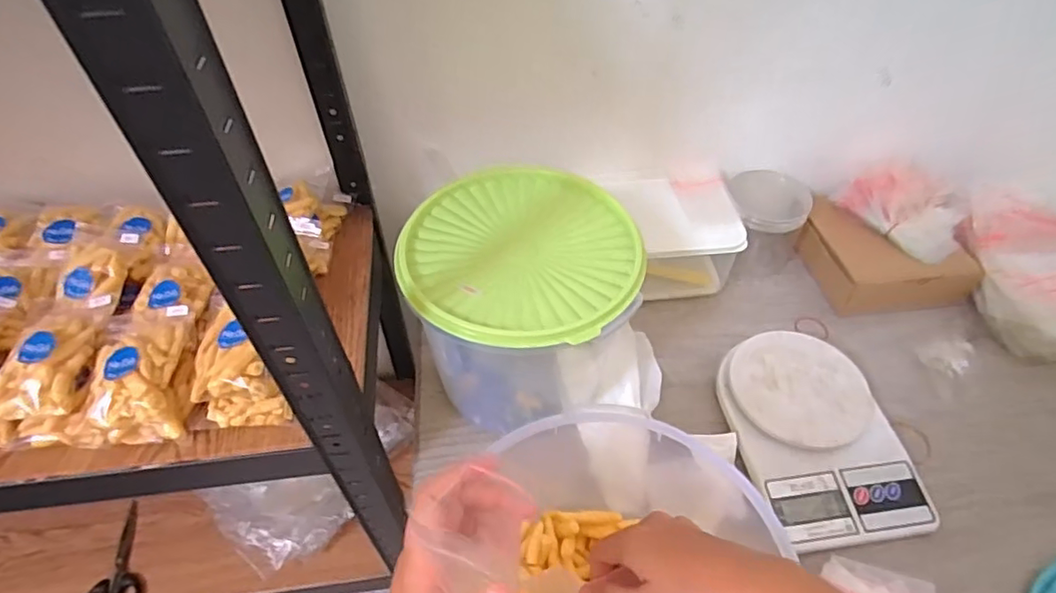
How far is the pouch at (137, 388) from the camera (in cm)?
47.5
